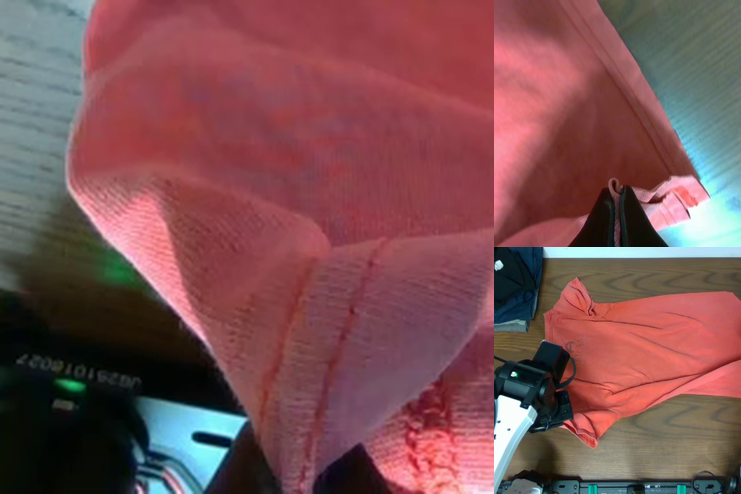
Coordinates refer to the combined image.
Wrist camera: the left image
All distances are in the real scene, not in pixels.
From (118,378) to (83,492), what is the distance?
40mm

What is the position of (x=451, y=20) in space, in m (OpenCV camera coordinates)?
(0.060, -0.066, 0.214)

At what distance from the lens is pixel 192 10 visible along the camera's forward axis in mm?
217

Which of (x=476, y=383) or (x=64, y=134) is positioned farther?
(x=64, y=134)

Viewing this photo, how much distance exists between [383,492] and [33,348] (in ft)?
0.770

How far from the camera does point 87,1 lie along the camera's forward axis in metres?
0.230

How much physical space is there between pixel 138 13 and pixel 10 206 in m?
0.092

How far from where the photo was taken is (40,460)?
26.7 cm

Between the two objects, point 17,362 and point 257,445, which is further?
point 17,362

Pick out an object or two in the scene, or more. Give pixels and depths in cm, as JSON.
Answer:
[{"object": "shirt", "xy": [479, 26], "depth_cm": 21.4}]

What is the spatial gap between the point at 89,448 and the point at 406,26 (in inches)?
6.95

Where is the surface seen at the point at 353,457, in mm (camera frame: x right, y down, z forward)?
(11, 22, 81)

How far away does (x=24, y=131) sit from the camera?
0.257 m

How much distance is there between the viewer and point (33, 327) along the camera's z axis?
301 millimetres

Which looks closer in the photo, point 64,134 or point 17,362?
point 64,134

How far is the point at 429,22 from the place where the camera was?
0.704ft

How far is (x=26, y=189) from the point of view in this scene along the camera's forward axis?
0.269 meters

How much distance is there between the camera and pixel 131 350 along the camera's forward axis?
11.87 inches
